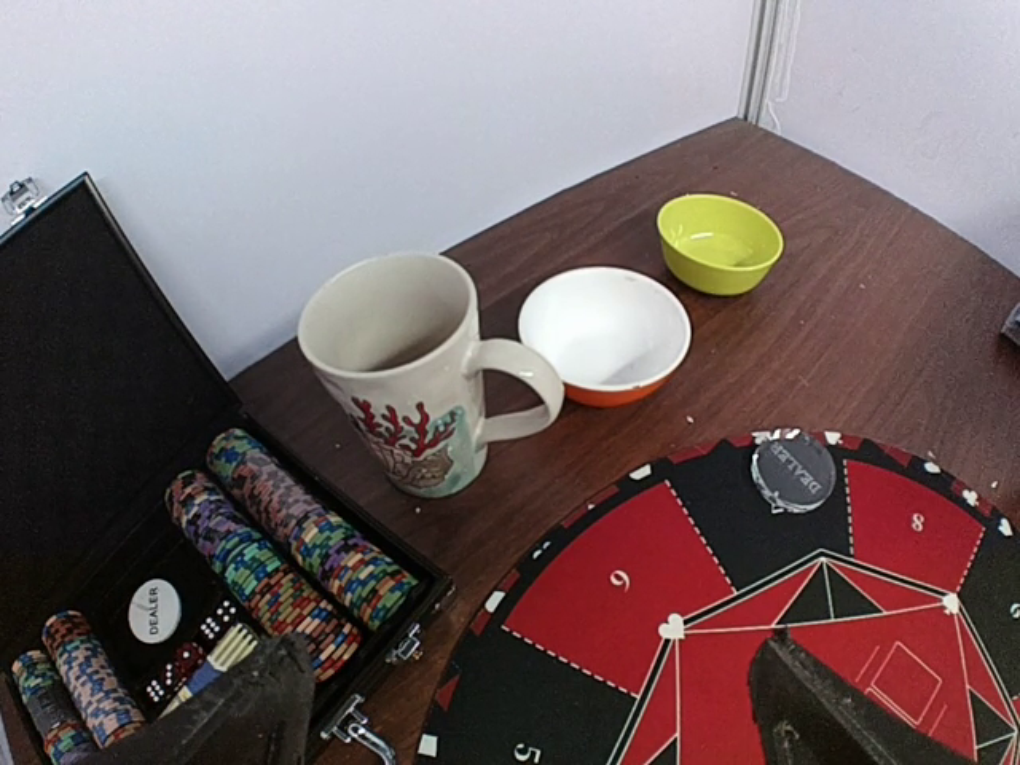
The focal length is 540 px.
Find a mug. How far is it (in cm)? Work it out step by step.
Pixel: (388, 333)
Opposite edges: (353, 264), (487, 445)
Span in the image = sqrt((487 - 353)^2 + (445 - 264)^2) = 225 px
True span: about 13.0 cm
Distance = focal length * true span / span in the image = 540 * 13.0 / 225 = 31.2 cm
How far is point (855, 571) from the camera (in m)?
0.291
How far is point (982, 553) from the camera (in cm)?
28.2
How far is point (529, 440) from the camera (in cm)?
37.1
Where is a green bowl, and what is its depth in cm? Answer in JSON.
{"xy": [721, 243], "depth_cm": 47.5}
